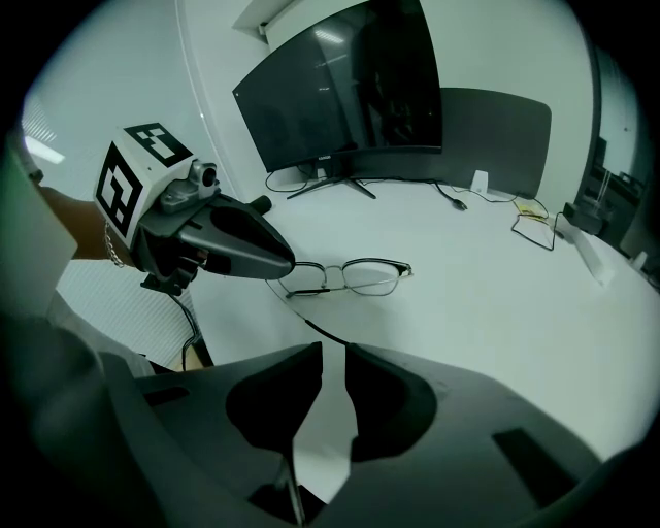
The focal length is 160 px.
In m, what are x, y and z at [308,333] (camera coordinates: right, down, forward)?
(-0.025, 0.073, 0.160)

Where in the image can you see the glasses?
[356, 277]

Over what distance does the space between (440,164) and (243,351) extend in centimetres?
57.2

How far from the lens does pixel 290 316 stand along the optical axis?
0.597 feet

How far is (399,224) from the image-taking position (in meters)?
0.269

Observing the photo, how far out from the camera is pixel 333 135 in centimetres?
35.5

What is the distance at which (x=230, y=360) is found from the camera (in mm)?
151

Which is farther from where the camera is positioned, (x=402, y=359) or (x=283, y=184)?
(x=283, y=184)

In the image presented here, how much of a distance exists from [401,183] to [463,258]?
1.137 feet

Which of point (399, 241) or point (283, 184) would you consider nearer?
point (399, 241)

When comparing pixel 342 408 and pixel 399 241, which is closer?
pixel 342 408

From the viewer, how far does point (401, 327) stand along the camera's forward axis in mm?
140

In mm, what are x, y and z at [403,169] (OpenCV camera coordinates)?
(215, -289, 407)

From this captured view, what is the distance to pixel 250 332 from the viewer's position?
17.5 centimetres

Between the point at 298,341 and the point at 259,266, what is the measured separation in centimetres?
8.8

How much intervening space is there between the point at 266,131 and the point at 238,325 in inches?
24.37

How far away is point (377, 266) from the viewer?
207mm

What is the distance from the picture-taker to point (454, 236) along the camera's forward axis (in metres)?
0.212
